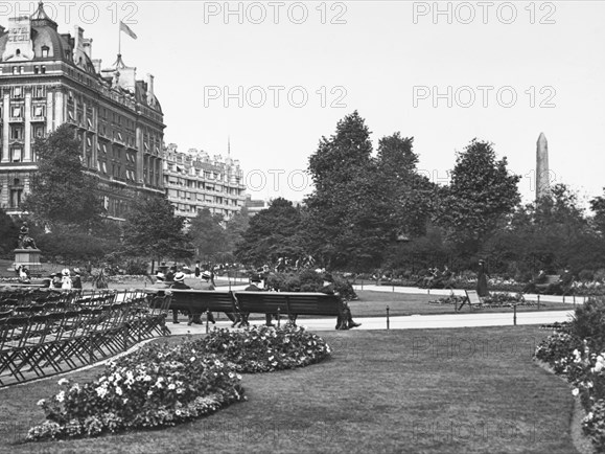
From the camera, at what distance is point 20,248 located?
61.9 m

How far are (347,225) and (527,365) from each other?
5700 centimetres

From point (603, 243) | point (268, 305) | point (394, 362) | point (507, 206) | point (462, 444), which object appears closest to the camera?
point (462, 444)

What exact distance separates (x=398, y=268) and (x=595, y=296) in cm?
4865

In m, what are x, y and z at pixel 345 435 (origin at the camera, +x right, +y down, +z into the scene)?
(0.45, 2.21, 9.00)

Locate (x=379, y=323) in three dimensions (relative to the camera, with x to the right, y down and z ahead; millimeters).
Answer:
(2181, 2726, 23913)

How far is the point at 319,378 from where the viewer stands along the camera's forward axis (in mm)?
12952

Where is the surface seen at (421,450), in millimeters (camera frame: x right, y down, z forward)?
(1169, 2189, 8315)

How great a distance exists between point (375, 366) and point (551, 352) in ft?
10.2

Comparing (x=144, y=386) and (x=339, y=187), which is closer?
(x=144, y=386)

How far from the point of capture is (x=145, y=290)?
26.9 meters

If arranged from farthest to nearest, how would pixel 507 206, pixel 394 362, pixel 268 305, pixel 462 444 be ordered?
pixel 507 206
pixel 268 305
pixel 394 362
pixel 462 444

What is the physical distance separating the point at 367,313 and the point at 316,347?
13470 millimetres

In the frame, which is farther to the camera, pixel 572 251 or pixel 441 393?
pixel 572 251

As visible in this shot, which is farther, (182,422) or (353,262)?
(353,262)

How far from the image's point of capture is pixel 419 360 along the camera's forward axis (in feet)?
49.5

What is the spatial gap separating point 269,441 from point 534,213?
59607 mm

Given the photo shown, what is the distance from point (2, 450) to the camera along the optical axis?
8552 mm

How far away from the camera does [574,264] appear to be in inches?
1861

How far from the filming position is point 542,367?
14.3 meters

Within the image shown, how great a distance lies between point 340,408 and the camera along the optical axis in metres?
10.5

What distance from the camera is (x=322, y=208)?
76430 millimetres

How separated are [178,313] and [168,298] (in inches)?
195
